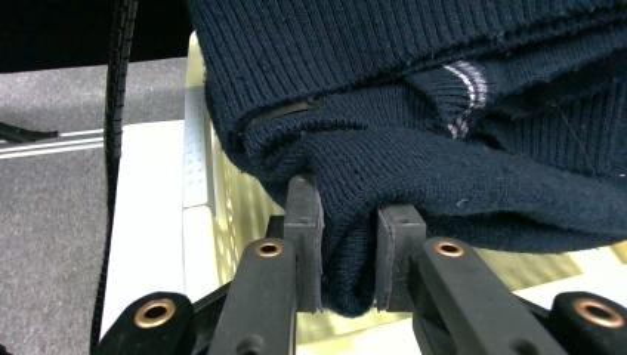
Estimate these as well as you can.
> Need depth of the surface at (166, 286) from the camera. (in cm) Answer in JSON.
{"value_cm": 19.8}
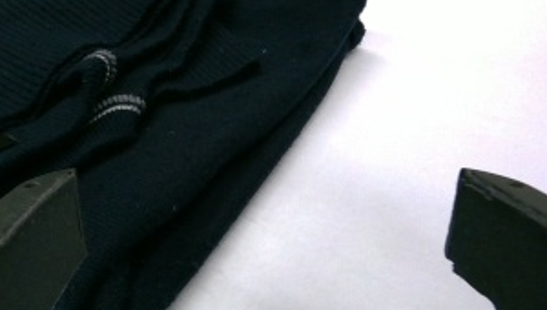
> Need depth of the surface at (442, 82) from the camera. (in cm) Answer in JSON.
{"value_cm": 24.1}
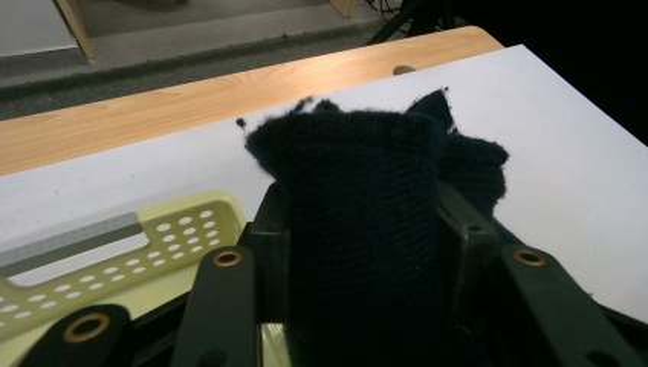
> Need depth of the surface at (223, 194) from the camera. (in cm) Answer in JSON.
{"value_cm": 24.3}
